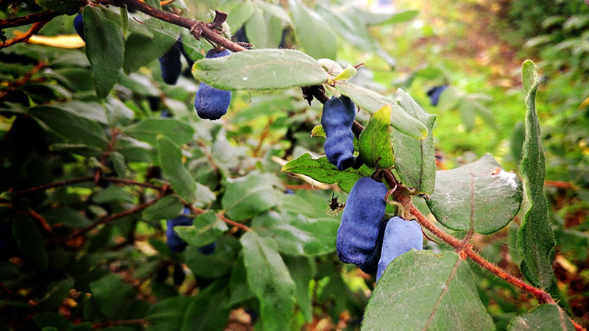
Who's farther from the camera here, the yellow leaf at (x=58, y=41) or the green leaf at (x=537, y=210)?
The yellow leaf

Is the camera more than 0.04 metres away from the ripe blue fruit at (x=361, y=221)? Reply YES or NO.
YES

